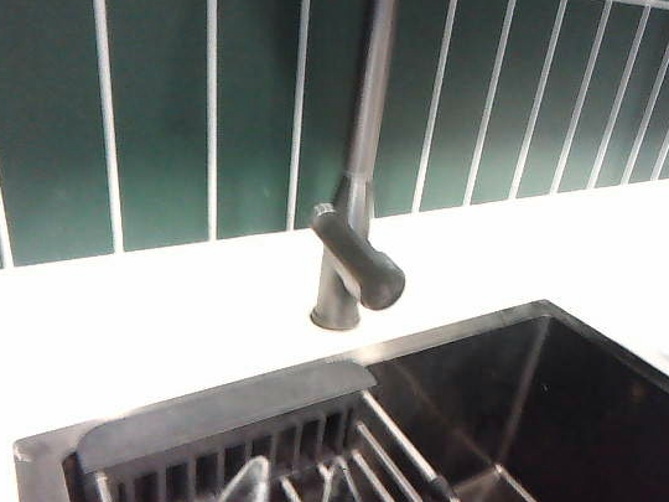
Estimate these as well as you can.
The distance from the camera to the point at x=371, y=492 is 0.445 meters.
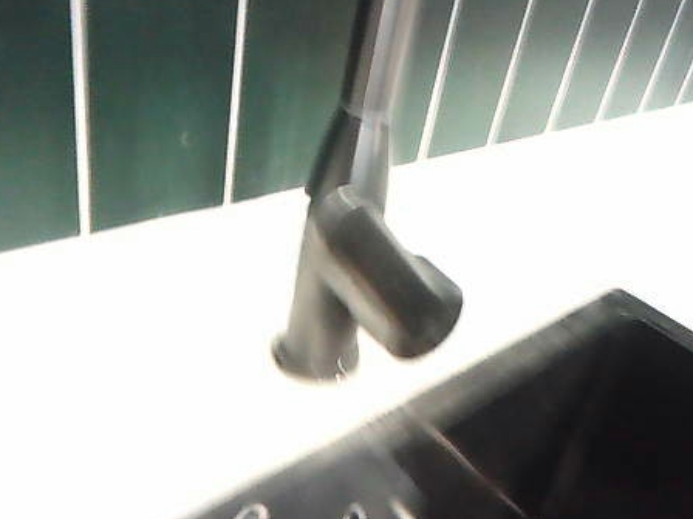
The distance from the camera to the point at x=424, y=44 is 0.427 meters.
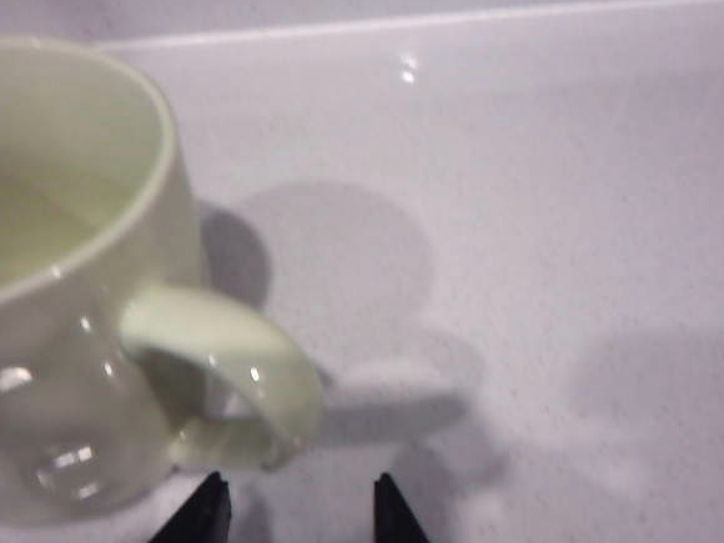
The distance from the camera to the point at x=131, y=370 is 0.117 meters.
